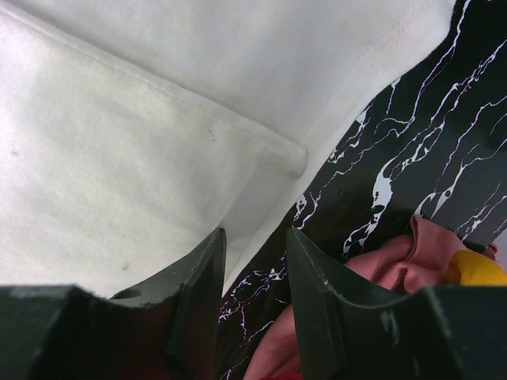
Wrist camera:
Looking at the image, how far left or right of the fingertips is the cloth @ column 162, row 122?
Left: 0.033 m.

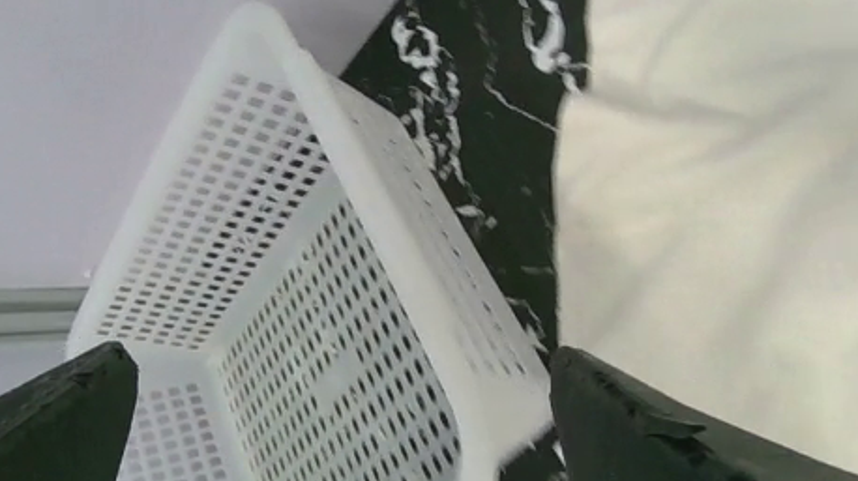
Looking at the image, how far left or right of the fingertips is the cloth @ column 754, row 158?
Right: 0.148 m.

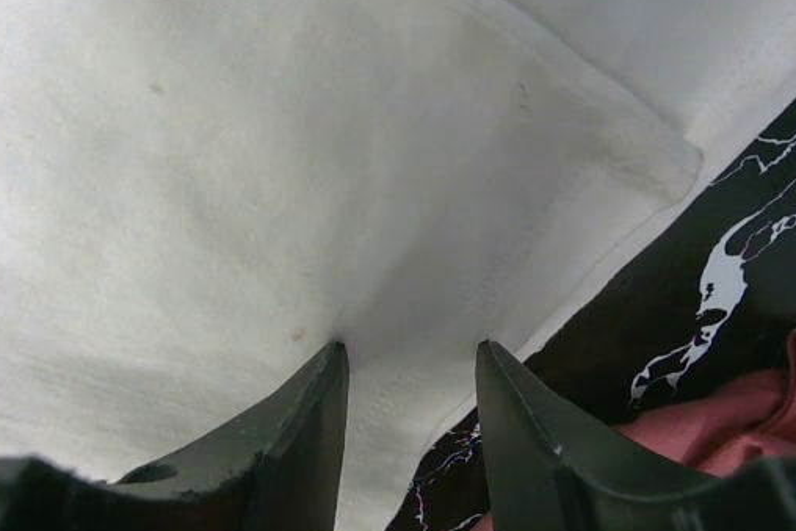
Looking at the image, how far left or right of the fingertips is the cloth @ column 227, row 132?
Left: 0.032 m.

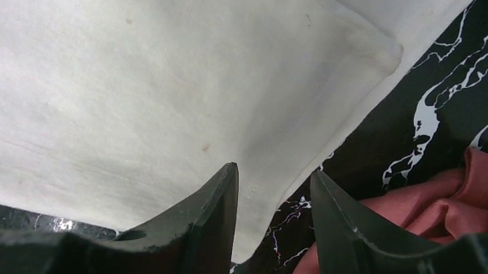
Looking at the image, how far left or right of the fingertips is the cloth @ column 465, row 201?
Right: 0.110 m.

